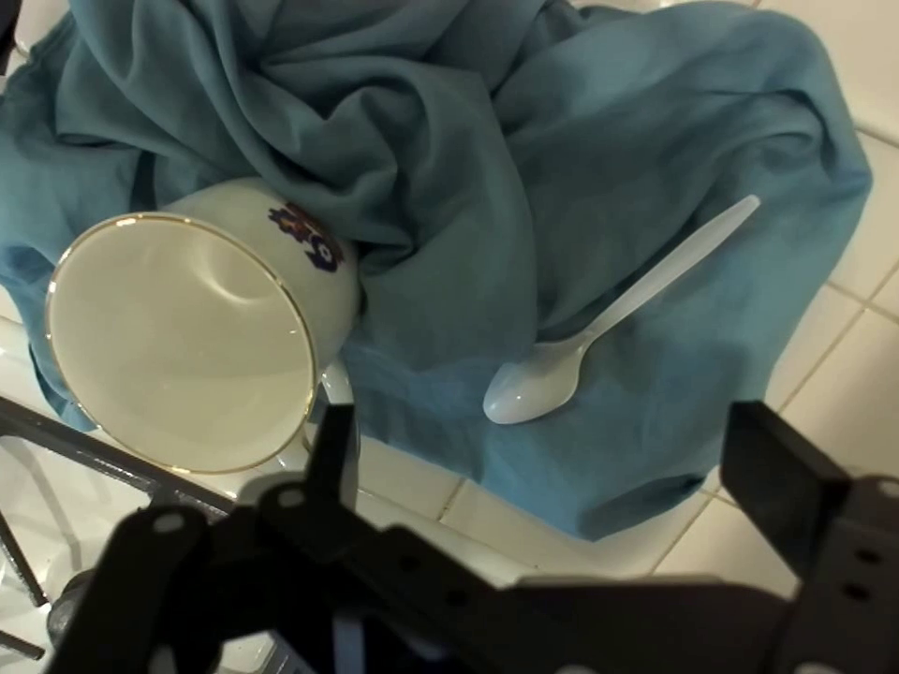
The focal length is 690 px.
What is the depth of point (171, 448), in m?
0.24
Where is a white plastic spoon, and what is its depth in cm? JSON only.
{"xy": [552, 377], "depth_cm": 29.4}
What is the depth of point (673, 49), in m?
0.24
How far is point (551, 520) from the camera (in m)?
0.30
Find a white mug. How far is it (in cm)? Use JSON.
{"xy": [178, 341], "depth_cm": 22.3}
